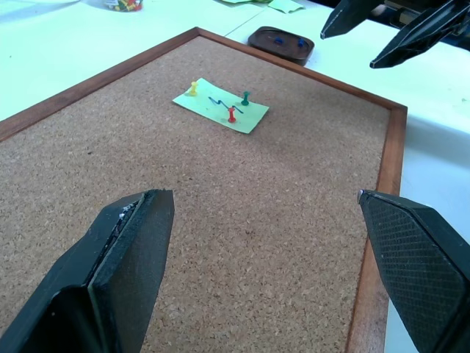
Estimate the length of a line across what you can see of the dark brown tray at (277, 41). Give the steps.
Actual span ≈ 9.1 cm
Edges: (253, 32), (310, 54)
Span in the image = √((310 − 253)² + (54 − 32)²) = 61 px
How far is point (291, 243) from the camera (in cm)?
18.8
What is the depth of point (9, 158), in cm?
19.9
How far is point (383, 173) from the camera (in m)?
0.250
